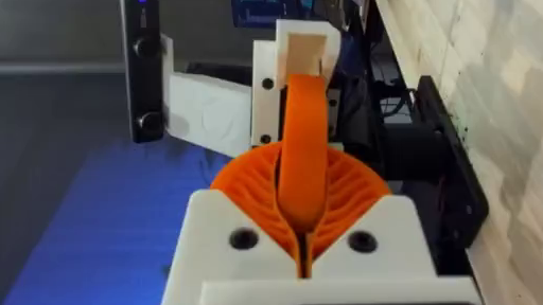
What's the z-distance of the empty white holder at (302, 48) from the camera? 201 millimeters.
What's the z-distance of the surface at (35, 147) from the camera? 2702 millimeters.
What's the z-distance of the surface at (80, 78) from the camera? 3137 millimeters.
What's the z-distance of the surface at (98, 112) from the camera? 2891 millimeters.
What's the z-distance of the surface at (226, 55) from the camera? 3088 millimeters.
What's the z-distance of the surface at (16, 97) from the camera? 3028 millimeters.
